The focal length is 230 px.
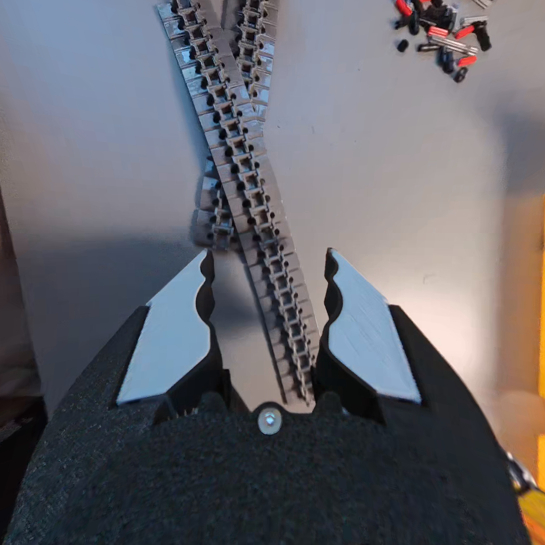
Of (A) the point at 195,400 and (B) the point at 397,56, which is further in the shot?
(B) the point at 397,56

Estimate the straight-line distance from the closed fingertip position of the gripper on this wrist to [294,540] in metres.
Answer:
0.13

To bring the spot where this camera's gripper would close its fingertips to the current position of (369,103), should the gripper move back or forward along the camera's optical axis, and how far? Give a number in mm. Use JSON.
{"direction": "forward", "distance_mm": 33}

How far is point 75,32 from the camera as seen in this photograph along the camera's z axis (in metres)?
0.15

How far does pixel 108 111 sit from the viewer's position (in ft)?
0.51

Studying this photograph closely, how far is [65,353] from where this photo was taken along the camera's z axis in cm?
14.9

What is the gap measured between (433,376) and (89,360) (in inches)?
7.50

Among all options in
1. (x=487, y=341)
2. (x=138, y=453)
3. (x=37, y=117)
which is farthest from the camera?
(x=487, y=341)

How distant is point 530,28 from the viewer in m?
0.21

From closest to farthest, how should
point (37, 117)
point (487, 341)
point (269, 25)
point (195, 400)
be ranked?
point (195, 400) < point (37, 117) < point (269, 25) < point (487, 341)

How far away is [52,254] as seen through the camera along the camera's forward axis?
0.489 ft

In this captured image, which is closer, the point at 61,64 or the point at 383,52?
the point at 61,64

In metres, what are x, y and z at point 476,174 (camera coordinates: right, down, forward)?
(0.180, -0.086, 0.202)

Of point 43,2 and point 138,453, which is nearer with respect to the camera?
point 138,453

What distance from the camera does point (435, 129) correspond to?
196mm

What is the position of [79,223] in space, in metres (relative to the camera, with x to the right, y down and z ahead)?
(-0.128, -0.033, 0.152)

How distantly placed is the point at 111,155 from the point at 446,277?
0.28 m

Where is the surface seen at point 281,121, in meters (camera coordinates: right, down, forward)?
(0.007, -0.115, 0.175)

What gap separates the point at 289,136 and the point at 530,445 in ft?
1.13

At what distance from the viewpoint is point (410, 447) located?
48mm

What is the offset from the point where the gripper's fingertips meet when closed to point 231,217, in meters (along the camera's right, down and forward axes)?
(-0.029, -0.025, 0.010)

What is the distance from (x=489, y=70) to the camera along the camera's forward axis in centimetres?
20.4

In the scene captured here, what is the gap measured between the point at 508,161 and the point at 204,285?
28.6 cm

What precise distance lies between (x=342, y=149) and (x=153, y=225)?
15.5cm

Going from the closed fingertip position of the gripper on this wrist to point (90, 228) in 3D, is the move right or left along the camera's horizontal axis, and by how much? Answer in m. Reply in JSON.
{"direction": "left", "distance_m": 0.122}

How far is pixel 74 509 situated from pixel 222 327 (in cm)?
12.7

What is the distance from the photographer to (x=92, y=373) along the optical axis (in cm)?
6.5
